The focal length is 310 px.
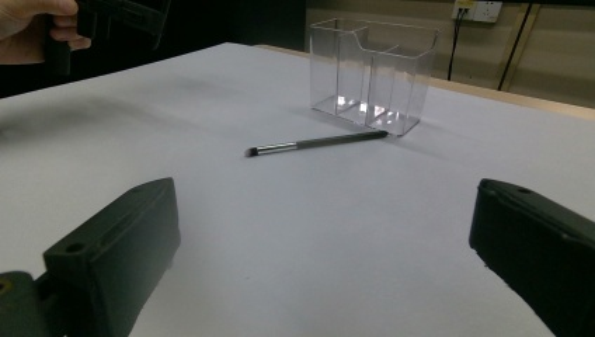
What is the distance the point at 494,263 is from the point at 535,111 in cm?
39.4

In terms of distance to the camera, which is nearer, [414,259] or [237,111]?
[414,259]

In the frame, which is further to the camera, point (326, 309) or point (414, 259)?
point (414, 259)

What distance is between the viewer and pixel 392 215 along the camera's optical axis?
0.773 feet

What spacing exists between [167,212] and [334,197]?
0.19 m

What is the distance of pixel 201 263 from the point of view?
0.20m

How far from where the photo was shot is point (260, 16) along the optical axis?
3.902ft

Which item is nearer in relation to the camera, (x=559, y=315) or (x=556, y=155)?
(x=559, y=315)

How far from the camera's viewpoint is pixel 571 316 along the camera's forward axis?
0.06 metres

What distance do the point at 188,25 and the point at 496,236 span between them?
1060 mm

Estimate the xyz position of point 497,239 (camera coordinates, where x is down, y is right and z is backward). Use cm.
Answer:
(1.9, 5.2, -7.9)

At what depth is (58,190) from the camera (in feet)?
0.90

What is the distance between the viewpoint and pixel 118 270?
6.2cm

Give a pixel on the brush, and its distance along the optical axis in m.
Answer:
(316,142), 0.318 m

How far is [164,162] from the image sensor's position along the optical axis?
1.003 feet

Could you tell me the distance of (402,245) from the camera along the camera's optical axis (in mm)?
212

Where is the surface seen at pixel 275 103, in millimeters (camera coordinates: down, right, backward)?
(-88, -29, -415)

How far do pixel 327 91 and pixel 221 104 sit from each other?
15.0 cm
